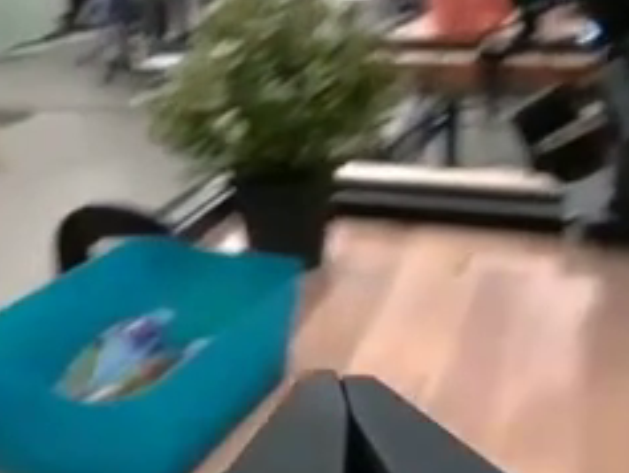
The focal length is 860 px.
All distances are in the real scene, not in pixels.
Question: how far is it pixel column 327, row 437 to pixel column 293, row 112
Reply in plain English.
Answer: Looks like 534 mm.

Question: how far away is pixel column 441, row 235 from pixel column 75, row 3
Reply in plain English.
Answer: Straight line: 4991 mm.

Question: Pixel column 75, row 3 vs pixel column 481, row 182, which is nearer the lens? Reply in plain English.
Answer: Pixel column 481, row 182.

Question: Camera distance of pixel column 327, row 437? Reply in plain English.
Answer: Estimated at 84 mm.

Question: depth of pixel column 160, row 19
Reply in plain English.
Answer: Roughly 5305 mm from the viewpoint.

Question: How far off is pixel column 441, row 235 from whoever took this picture? Reply in plain English.
Answer: 767 mm.

Question: Guess how far pixel column 609, row 200 is from the lens. Reply in plain English.
Answer: Looks like 749 mm.

Question: What distance separates pixel column 293, row 112 from the camera? Reply in plain English.
Answer: Depth: 608 mm.

